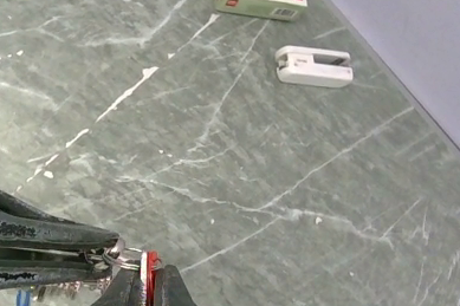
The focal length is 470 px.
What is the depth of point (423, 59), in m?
0.632
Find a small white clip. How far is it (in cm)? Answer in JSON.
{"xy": [300, 65], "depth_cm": 55.9}
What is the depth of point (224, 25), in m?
0.563
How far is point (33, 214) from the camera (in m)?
0.161
